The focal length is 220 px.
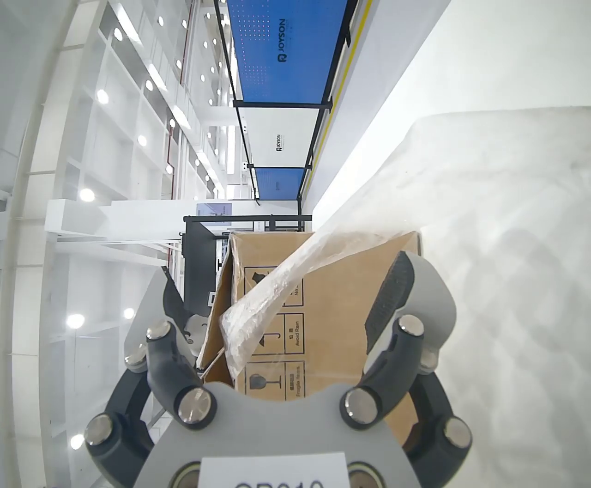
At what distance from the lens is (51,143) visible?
104.41 inches

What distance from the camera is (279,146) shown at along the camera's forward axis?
8.307 feet

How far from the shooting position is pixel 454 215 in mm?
140

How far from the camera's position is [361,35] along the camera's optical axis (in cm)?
121.7

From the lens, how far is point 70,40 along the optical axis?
262.6 centimetres

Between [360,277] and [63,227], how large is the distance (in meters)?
3.952

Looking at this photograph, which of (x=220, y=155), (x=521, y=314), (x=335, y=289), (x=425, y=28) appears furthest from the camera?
(x=220, y=155)

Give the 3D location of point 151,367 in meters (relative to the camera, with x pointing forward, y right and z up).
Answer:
(0.067, -0.043, -0.038)

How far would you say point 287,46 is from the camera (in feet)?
4.860

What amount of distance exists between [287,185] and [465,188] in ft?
10.846

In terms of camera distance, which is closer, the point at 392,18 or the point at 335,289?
the point at 335,289

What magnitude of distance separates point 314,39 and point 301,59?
0.553 ft

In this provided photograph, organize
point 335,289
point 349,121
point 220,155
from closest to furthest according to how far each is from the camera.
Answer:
point 335,289 < point 349,121 < point 220,155

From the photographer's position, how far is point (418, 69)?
163mm

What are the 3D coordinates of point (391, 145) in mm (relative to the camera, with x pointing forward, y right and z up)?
(213, 100, 95)

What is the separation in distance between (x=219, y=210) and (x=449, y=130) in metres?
3.757

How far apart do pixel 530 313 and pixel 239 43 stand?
2077 millimetres

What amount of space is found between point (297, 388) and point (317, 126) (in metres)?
2.404

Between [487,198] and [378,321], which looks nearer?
[378,321]

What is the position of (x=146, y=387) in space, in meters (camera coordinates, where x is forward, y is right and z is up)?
(0.074, -0.049, -0.049)

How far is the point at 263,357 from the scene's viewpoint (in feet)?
0.573

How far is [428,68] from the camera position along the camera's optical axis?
15.0 centimetres

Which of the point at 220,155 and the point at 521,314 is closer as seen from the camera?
the point at 521,314
